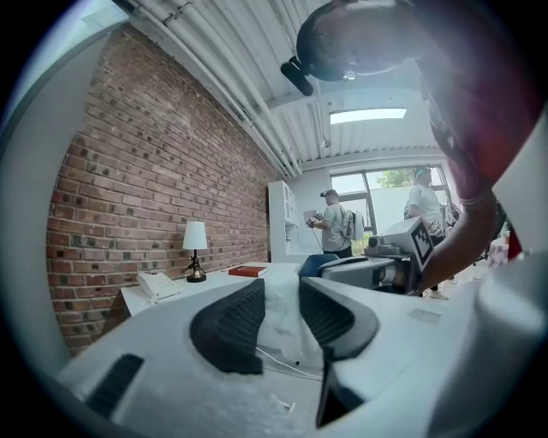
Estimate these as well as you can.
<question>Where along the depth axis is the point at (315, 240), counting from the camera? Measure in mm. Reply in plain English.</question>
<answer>2943 mm from the camera.</answer>
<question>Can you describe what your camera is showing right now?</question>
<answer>Past the dark gripper fingers there is a white table with a small lamp, a white telephone and a red book beside a brick wall, while people stand in a bright room with windows.</answer>
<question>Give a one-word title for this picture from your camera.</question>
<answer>Workspace</answer>
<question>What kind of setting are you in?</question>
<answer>An indoor room with a brick wall</answer>
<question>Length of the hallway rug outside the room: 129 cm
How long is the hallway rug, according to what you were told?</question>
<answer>129 cm</answer>
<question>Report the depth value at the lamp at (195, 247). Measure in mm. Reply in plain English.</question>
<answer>Depth: 708 mm.</answer>
